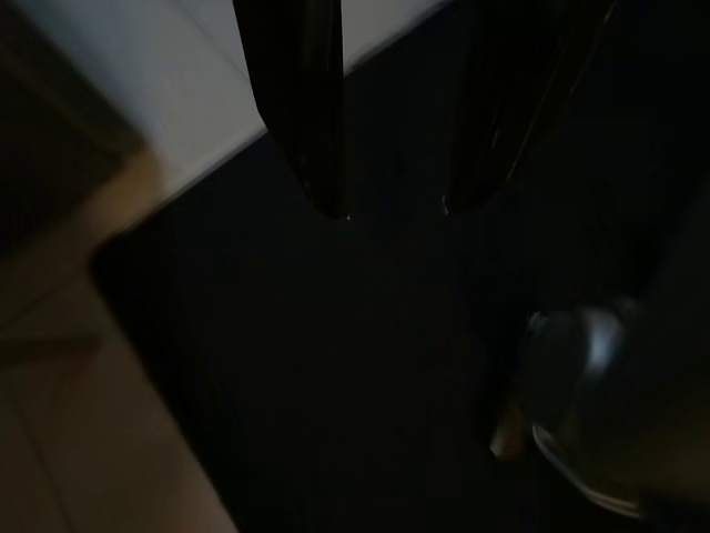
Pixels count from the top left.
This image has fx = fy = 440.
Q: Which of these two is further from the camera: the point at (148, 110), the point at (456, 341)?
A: The point at (148, 110)
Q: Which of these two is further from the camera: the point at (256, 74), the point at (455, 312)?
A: The point at (455, 312)
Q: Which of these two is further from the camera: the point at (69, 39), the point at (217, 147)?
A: The point at (69, 39)
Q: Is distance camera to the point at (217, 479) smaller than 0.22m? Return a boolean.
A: False
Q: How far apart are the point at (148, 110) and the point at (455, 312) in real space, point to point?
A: 0.640m
